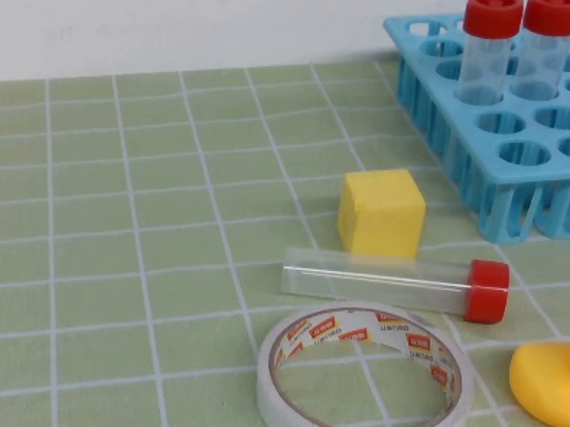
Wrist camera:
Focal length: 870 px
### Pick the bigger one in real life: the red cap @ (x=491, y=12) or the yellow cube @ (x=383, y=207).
the yellow cube

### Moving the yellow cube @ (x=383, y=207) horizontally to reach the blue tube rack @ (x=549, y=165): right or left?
right

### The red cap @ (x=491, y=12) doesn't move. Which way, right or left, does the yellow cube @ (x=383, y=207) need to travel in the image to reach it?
right

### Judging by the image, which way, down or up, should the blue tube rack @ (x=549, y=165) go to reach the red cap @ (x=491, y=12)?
up

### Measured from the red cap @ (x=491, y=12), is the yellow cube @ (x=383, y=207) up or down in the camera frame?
down

